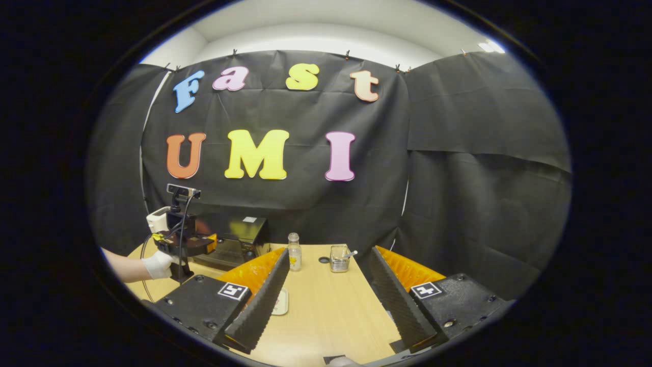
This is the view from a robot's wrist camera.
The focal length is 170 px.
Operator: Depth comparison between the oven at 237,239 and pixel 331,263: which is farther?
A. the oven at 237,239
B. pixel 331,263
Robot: B
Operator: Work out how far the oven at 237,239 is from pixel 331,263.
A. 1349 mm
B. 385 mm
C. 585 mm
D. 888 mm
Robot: B
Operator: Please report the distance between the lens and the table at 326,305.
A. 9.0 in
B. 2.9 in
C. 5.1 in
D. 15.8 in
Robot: D
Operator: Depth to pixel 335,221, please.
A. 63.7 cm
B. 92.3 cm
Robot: B
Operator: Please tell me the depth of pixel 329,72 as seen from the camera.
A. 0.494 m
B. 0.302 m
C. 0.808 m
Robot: C
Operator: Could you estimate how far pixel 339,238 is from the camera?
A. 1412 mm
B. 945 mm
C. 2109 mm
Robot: B
